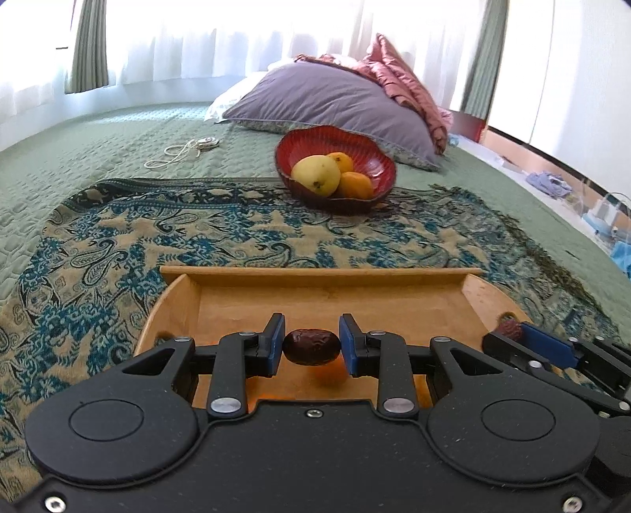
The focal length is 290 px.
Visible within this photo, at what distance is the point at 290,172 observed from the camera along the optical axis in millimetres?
473

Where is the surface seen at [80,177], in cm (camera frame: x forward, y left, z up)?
(47.5, 50.8, 15.4)

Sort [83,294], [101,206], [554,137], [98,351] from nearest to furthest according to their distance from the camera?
[98,351]
[83,294]
[101,206]
[554,137]

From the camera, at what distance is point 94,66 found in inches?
35.94

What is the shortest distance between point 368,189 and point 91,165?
2.069ft

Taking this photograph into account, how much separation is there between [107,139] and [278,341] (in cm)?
96.4

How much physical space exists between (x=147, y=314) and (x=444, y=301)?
12.19 inches

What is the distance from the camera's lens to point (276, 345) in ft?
0.35

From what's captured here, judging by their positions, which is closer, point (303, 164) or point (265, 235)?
point (265, 235)

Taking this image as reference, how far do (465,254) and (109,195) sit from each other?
57.8cm

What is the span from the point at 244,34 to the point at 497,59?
142.3cm

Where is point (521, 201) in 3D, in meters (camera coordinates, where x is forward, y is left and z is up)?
(0.722, -0.629, 0.143)

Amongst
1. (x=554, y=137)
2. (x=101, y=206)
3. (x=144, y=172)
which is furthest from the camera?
(x=554, y=137)

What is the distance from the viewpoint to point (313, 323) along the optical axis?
10.14 inches

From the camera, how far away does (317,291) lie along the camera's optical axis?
0.29 meters

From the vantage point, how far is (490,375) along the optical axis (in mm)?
65

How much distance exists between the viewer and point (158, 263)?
0.29 metres

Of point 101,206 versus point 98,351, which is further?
point 101,206

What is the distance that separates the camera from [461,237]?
43.4cm

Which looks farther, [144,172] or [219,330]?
[144,172]

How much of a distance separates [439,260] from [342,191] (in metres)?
0.19

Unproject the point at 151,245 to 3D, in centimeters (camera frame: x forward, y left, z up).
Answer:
(31.6, 19.5, 0.4)

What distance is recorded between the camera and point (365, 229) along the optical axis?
430mm
